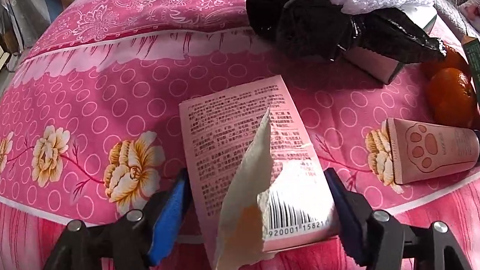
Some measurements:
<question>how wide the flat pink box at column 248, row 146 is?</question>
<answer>Approximately 6.0 cm.</answer>
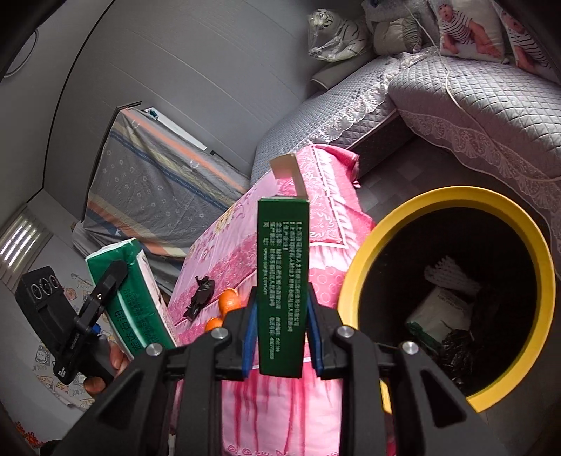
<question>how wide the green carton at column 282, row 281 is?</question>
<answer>Approximately 2.4 cm.</answer>
